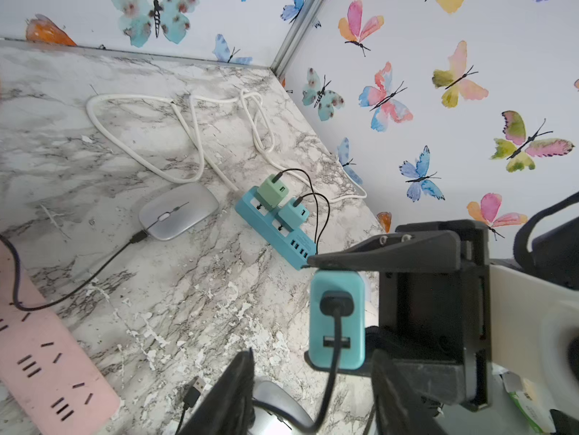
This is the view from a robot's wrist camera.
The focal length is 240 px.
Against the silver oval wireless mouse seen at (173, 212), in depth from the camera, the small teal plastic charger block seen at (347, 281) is closer.
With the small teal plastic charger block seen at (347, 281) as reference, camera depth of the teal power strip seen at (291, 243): farther.
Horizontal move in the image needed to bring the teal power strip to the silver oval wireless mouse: left.
